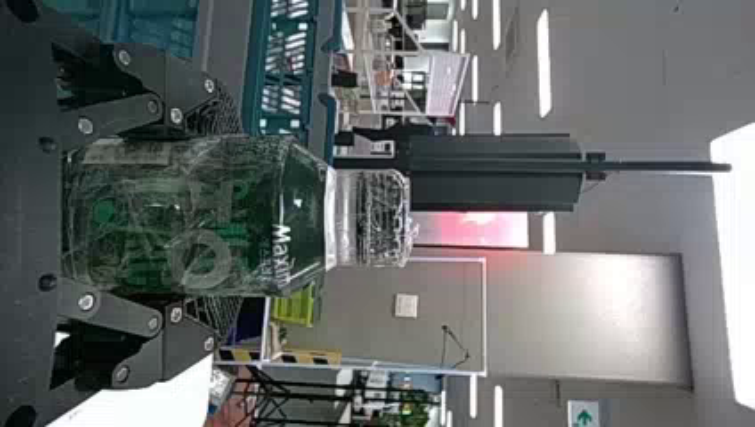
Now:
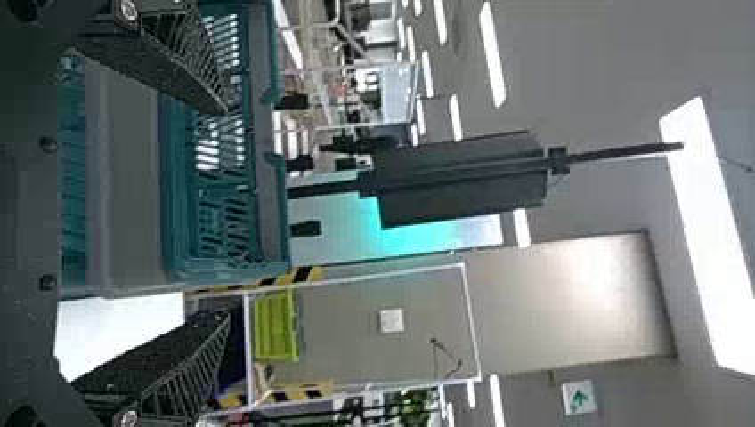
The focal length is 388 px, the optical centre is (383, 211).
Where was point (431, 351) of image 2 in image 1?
[441, 339]
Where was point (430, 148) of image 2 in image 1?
[469, 139]
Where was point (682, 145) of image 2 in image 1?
[730, 166]
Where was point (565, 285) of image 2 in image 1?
[585, 297]
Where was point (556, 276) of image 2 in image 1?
[577, 287]
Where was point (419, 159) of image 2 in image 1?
[457, 147]
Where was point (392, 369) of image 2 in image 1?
[400, 351]
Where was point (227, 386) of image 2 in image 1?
[243, 339]
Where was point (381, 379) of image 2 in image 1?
[388, 359]
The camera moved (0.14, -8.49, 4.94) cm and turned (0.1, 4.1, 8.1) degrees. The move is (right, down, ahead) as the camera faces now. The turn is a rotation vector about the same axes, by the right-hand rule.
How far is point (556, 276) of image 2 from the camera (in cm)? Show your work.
Match in image 1: (577, 287)
Lens distortion: small
With the camera's turn undone = (577, 287) rotated by (-0.1, -4.1, -8.1) degrees = (552, 260)
Parallax in y = 260 - 276 = -16 px
Pixels from centre = 260 - 211 = 49 px
Depth = (focal length * move down - pixels from centre * move ahead) / parallax = (388 * (-8.49) - 49 * 4.94) / (-16) = (-3294.12 - 242.06) / (-16) = -3536.18 / (-16) = 221.0 cm
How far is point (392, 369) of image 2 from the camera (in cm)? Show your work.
Match in image 1: (400, 351)
Lens distortion: small
With the camera's turn undone = (400, 351) rotated by (-0.1, -4.1, -8.1) degrees = (392, 350)
Parallax in y = 350 - 369 = -19 px
Pixels from centre = 350 - 211 = 139 px
Depth = (focal length * move down - pixels from centre * move ahead) / parallax = (388 * (-8.49) - 139 * 4.94) / (-19) = (-3294.12 - 686.66) / (-19) = -3980.78 / (-19) = 209.5 cm
